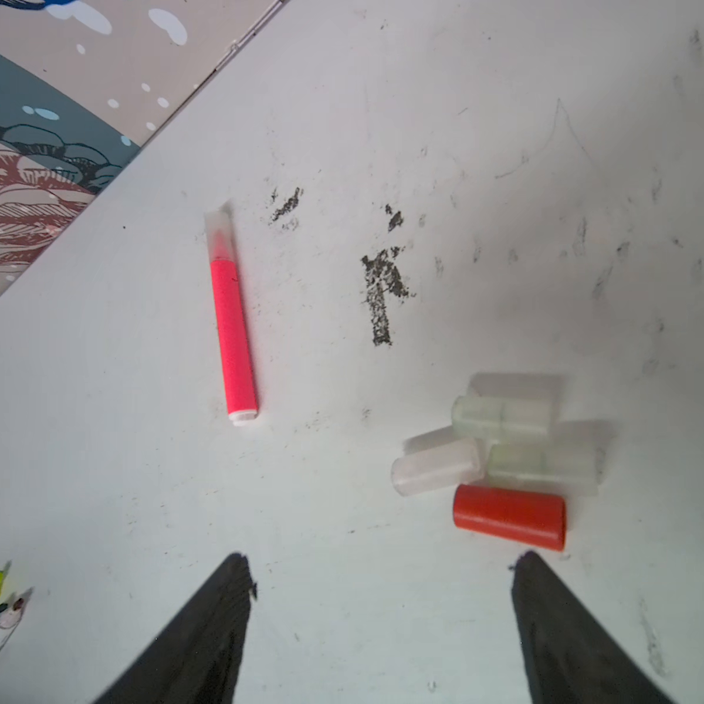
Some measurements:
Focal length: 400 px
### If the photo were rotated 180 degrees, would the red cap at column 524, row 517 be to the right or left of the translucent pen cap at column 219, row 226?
Left.

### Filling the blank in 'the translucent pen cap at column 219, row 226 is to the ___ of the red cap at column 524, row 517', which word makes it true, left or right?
Left.

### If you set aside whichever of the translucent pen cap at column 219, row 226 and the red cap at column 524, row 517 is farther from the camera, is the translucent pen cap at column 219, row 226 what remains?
No.

